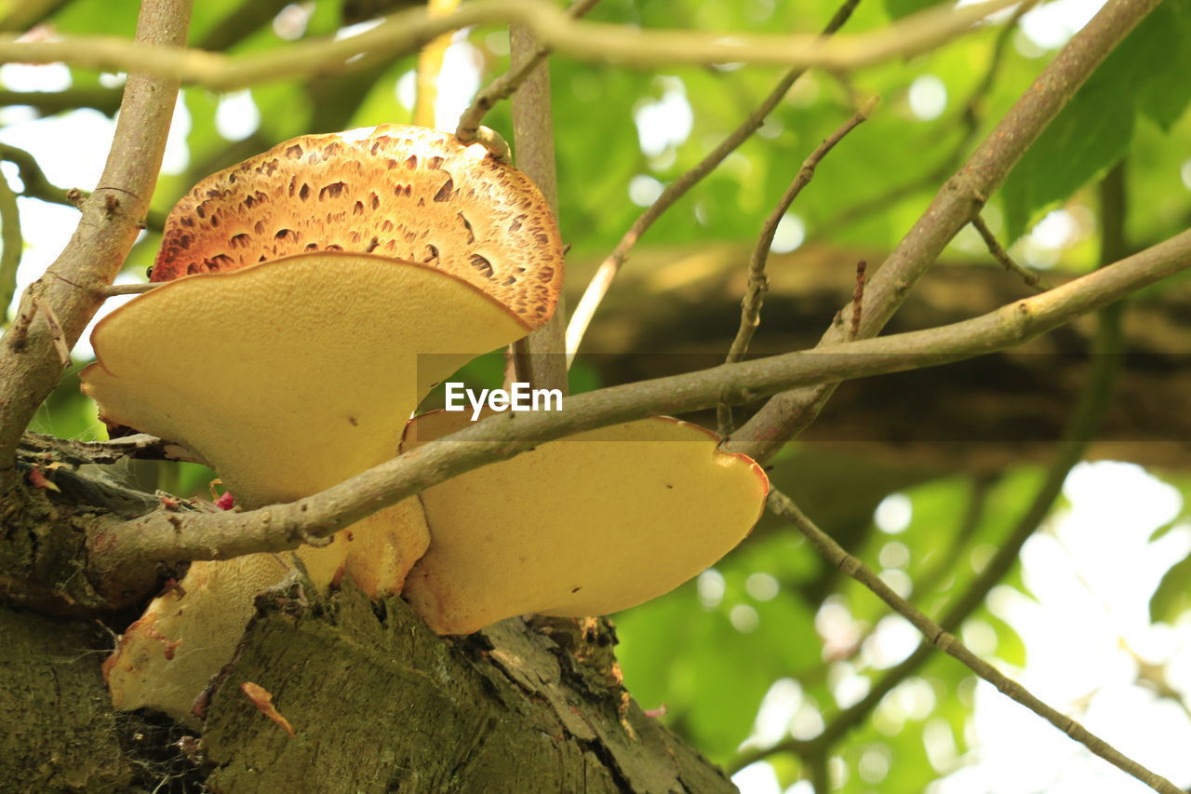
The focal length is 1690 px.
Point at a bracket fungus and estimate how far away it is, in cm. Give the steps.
Location: (349, 378)
Endpoints: (153, 273), (702, 569)
Size in the image = sqrt((702 - 153)^2 + (569 - 273)^2) = 624 px
Physical size: about 23.1 cm
Distance = focal length * physical size / size in the image = 1690 * 23.1 / 624 = 62.6 cm
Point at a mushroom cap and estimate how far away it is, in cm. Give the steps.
Location: (289, 364)
Endpoints: (86, 393), (526, 328)
Size in the image = sqrt((526 - 86)^2 + (393 - 328)^2) = 445 px
Physical size: about 15.2 cm
Distance = focal length * physical size / size in the image = 1690 * 15.2 / 445 = 57.7 cm
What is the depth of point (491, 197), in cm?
64.1
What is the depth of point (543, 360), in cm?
77.7
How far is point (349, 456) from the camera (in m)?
0.619
